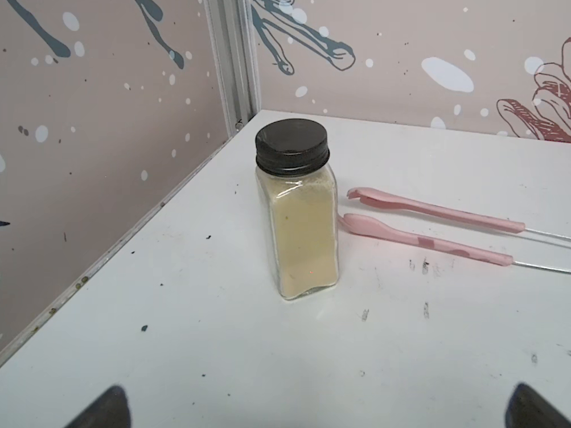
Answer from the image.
1. Pixel (146, 130) is less than 300 millimeters from camera, true? Write 1 for yes and 0 for no.
0
2. Let me check the distance from pixel (77, 393) to pixel (128, 117). Answer in a sentence.
The real-world distance between pixel (77, 393) and pixel (128, 117) is approximately 244 millimeters.
3. the depth at pixel (128, 117)? Answer in a sentence.
From the lens, pixel (128, 117) is about 388 millimeters away.
4. Range to pixel (77, 393)? Answer in a sentence.
The depth at pixel (77, 393) is 233 millimeters.
5. How far does pixel (4, 188) lie from the point of view of this shot? Answer in a sentence.
From the lens, pixel (4, 188) is about 296 millimeters away.
6. What depth would a depth sensor at the camera report for pixel (489, 313)? Answer in a sentence.
Pixel (489, 313) appears at a camera distance of 240 millimeters.
7. How far away from the viewer does pixel (509, 131) sit? Answer in a sentence.
Pixel (509, 131) sits 435 millimeters from the camera.
